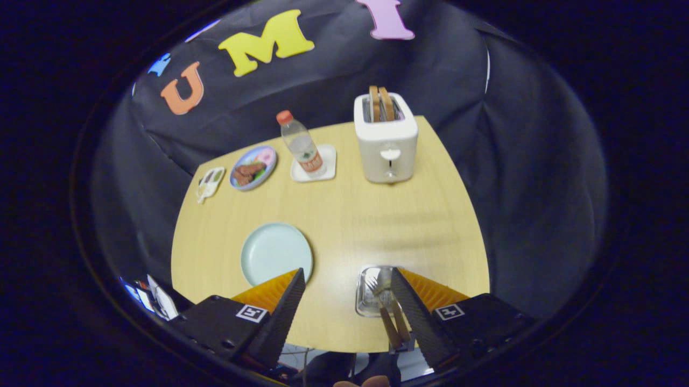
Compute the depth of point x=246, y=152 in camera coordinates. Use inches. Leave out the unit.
22.8
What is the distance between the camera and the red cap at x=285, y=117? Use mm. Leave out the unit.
288
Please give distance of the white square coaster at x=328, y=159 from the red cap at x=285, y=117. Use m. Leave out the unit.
0.236
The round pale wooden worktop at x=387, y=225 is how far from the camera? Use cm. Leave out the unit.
36.9
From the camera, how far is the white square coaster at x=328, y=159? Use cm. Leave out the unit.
51.0
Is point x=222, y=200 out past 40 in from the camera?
nope
